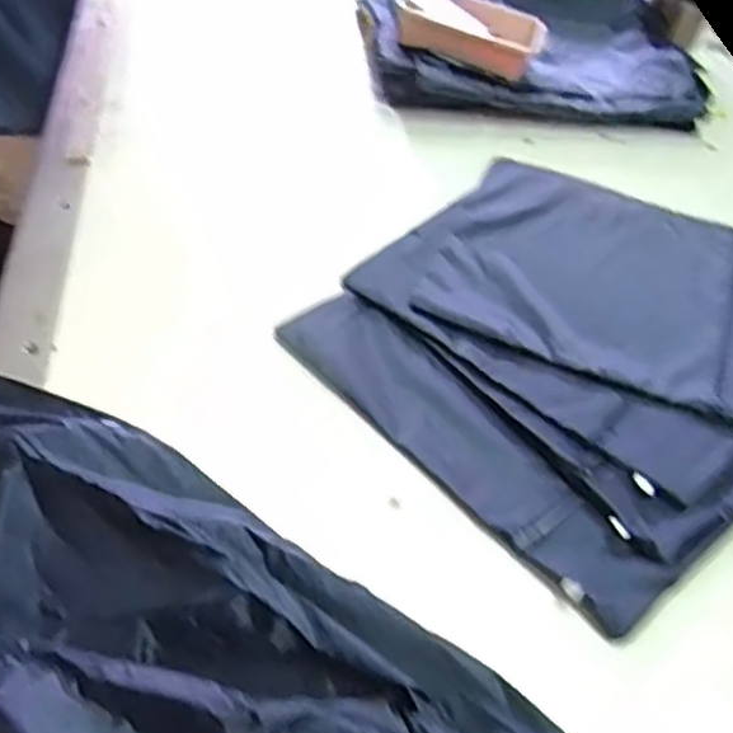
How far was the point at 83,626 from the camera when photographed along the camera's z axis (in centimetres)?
46.0

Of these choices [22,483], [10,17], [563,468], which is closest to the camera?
[22,483]

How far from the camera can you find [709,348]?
68.5cm

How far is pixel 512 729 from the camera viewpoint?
44.5cm

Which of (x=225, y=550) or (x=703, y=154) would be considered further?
(x=703, y=154)

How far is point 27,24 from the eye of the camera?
1.280 meters

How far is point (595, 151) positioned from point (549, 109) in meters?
0.071

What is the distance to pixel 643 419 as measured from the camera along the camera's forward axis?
62.2cm

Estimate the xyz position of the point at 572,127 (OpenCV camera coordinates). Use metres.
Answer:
(0.232, -0.269, 0.915)

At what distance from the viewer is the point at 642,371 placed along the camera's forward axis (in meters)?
0.665

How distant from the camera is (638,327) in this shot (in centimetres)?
70.3

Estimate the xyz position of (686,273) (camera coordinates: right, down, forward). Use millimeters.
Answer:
(296, -86, 754)

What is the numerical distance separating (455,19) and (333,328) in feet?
1.645

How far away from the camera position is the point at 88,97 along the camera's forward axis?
858mm

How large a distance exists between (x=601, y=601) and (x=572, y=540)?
0.047m

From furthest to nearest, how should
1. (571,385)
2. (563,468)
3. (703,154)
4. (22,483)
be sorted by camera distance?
(703,154) > (571,385) > (563,468) > (22,483)

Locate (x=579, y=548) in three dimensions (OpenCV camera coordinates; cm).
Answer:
(14.2, 12.1, 54.2)

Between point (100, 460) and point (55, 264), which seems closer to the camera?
point (100, 460)

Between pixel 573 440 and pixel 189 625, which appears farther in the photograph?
pixel 573 440

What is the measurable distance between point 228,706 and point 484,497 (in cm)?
23.7

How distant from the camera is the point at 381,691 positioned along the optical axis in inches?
17.33

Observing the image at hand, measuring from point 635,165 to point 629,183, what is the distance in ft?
0.099

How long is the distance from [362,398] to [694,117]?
61.0cm
